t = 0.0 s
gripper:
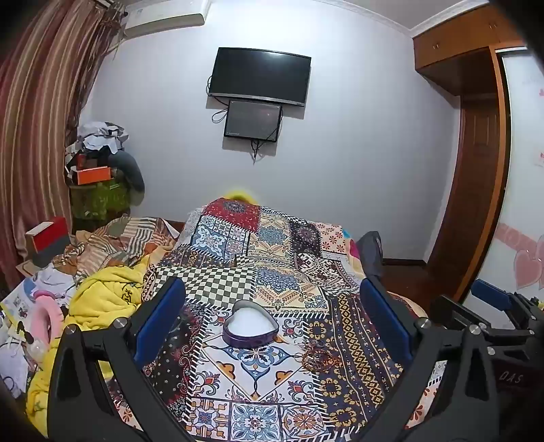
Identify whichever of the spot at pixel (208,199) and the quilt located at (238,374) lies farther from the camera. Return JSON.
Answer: {"answer": "spot at pixel (208,199)"}
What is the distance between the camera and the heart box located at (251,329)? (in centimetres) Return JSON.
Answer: {"answer_cm": 34.5}
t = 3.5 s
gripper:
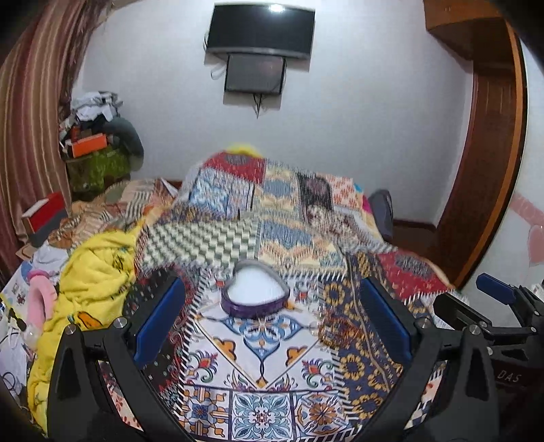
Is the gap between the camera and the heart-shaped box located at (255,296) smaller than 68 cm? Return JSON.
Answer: {"answer": true}
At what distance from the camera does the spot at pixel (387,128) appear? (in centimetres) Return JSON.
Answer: {"answer_cm": 141.3}
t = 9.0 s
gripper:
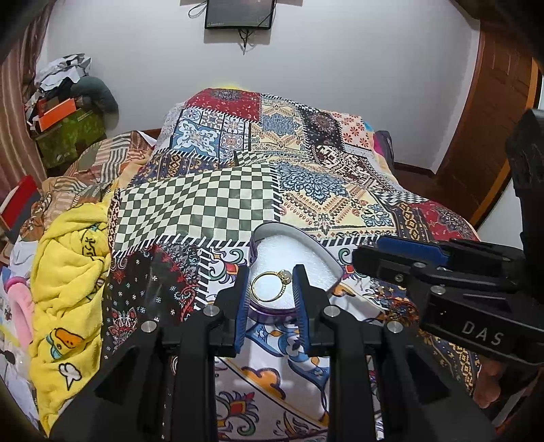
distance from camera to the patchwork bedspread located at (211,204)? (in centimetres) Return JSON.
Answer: {"answer_cm": 25.3}
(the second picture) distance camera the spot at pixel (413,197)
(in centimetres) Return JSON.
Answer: {"answer_cm": 173.0}
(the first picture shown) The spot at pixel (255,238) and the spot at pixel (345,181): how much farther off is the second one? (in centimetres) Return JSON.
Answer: {"answer_cm": 79.5}
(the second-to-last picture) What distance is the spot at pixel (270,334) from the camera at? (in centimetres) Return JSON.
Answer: {"answer_cm": 25.7}
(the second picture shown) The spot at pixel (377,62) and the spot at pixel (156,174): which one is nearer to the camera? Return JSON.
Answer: {"answer": "spot at pixel (377,62)"}
